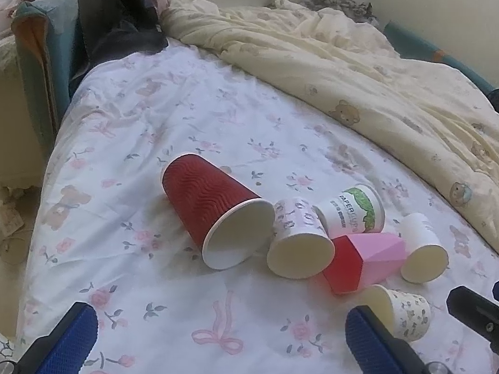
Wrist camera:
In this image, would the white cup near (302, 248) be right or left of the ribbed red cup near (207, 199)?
Right
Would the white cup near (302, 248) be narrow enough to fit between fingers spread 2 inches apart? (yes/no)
No
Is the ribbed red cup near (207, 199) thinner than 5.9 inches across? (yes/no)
Yes
